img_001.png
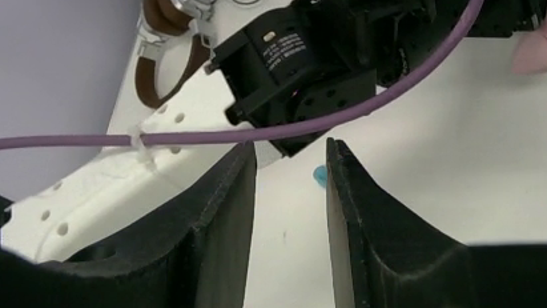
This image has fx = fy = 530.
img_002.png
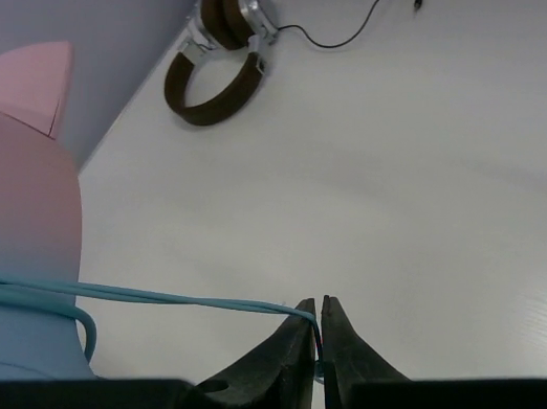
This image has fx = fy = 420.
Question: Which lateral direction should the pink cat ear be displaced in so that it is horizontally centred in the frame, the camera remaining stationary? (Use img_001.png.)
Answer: Left

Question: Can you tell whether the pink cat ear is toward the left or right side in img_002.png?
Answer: Left

